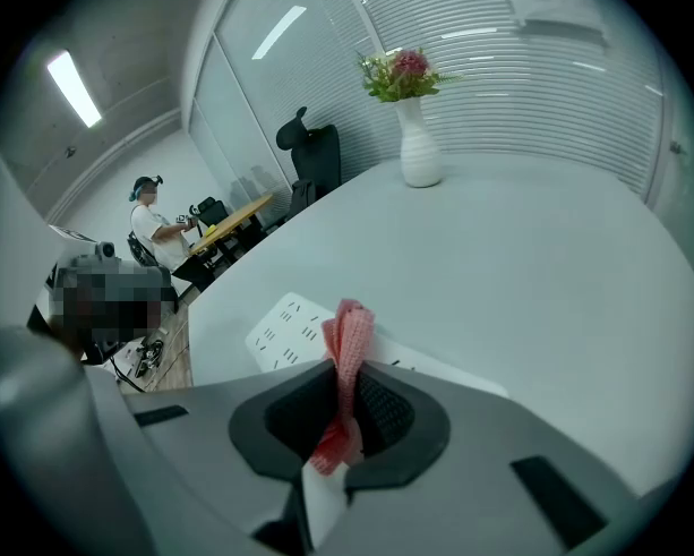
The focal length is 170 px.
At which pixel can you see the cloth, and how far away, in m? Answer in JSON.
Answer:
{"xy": [352, 339], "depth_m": 0.092}

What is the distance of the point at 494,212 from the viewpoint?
8.70 inches

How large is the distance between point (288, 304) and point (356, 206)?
0.323 m

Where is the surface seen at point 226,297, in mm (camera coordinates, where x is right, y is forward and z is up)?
(-258, 324, -42)

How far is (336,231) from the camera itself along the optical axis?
346 millimetres

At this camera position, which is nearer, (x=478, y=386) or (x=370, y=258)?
(x=478, y=386)

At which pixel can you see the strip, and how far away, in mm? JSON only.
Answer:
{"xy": [286, 328], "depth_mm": 165}

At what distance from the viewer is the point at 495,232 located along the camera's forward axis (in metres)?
0.192

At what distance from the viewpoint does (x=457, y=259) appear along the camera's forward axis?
0.186 metres

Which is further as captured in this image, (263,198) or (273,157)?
(263,198)

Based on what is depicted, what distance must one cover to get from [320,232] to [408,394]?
35.4cm

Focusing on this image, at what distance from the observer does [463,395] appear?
55mm

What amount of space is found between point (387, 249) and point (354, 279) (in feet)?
0.225

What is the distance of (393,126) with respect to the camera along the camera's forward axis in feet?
2.094

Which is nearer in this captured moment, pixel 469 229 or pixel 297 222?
pixel 469 229

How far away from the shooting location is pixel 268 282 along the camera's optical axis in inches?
11.78

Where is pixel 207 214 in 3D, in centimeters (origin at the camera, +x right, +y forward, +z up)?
(-261.7, 258.8, 119.3)

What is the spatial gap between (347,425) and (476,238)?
255 millimetres

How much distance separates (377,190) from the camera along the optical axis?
0.454 m
